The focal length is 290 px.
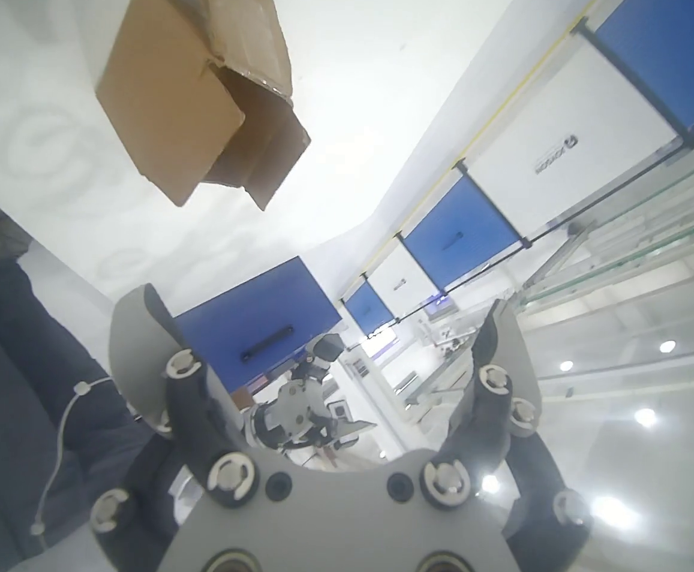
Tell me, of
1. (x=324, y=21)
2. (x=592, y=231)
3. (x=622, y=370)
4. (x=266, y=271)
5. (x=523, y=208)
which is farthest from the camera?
(x=592, y=231)

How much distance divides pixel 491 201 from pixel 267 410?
315.6cm

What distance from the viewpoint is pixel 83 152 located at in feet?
0.695

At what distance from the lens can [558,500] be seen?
0.066 meters

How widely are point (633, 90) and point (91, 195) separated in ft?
9.967

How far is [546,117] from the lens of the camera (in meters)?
2.321

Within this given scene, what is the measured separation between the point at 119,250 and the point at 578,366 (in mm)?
5707

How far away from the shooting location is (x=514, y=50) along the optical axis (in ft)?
6.143

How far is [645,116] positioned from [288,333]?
9.256ft

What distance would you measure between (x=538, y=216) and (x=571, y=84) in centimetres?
106.2

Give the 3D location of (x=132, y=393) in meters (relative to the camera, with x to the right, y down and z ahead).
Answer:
(-0.062, 0.031, 0.079)

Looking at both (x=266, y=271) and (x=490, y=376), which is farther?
(x=266, y=271)

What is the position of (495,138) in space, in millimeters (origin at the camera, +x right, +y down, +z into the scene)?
(1407, -1403, 2698)

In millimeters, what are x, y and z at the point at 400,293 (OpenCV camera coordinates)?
(830, 117, 4494)

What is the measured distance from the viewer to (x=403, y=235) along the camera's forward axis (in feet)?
13.081

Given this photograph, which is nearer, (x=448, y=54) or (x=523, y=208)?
(x=448, y=54)

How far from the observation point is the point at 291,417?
0.361 metres

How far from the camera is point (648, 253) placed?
390.1 centimetres

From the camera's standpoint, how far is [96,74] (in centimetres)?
17.5

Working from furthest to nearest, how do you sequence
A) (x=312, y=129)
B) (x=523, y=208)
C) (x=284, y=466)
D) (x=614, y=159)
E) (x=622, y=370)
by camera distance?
(x=622, y=370), (x=523, y=208), (x=614, y=159), (x=312, y=129), (x=284, y=466)

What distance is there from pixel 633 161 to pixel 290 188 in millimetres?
2791

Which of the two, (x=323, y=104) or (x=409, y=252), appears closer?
(x=323, y=104)

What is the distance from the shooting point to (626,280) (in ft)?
14.357
